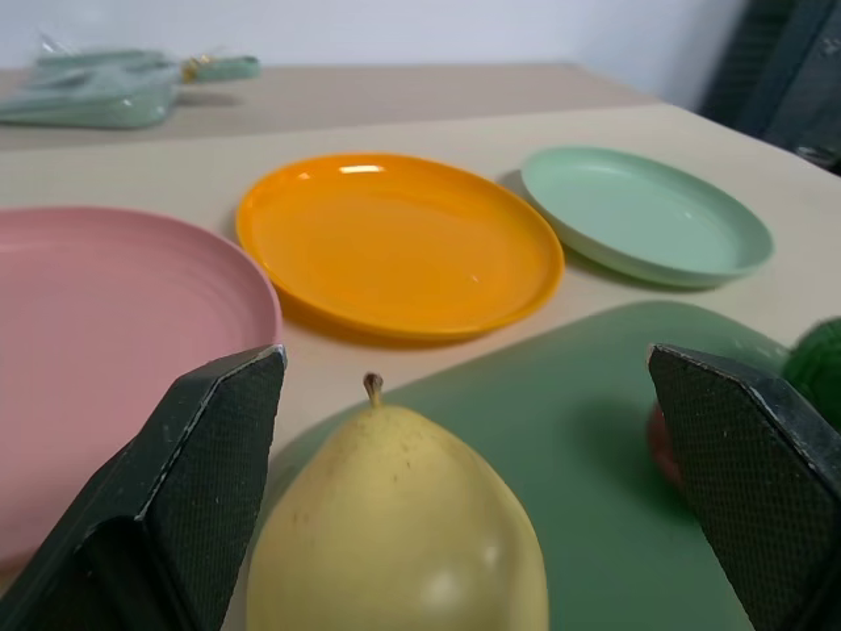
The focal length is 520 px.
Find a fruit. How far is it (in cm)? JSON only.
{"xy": [398, 531], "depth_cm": 10.9}
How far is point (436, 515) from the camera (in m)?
0.113
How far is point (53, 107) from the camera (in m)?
0.393
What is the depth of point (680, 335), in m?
0.301
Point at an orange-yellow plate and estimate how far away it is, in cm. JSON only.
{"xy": [401, 246], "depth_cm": 33.0}
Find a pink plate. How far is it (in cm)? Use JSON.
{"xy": [121, 301], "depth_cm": 24.8}
